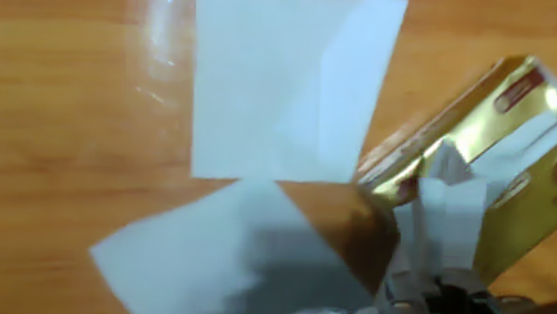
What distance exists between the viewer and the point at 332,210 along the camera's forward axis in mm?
431

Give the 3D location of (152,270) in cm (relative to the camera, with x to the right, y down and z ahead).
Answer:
(-7.7, 6.9, 42.9)

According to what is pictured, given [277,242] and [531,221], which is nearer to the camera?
[531,221]

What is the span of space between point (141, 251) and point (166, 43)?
127 mm

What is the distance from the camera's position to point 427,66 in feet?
1.41

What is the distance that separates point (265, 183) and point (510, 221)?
146mm

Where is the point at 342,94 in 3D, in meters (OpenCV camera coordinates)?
(0.039, -0.039, 0.427)

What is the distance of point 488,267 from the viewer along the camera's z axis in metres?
0.38

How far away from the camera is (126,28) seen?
421 millimetres

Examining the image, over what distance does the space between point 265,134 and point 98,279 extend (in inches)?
5.26

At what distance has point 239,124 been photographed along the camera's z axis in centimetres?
42.6

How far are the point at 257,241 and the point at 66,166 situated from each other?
12.4 centimetres

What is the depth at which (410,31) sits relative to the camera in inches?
16.81

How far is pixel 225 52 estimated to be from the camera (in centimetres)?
42.3

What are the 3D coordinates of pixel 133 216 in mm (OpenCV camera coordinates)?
(-88, 36, 428)

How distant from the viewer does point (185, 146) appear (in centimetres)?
42.6

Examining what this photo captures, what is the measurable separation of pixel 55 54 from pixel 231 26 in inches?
4.16

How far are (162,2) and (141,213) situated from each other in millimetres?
129

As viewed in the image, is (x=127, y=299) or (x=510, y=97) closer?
(x=510, y=97)

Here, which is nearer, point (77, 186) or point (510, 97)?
point (510, 97)

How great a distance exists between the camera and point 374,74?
1.402 ft
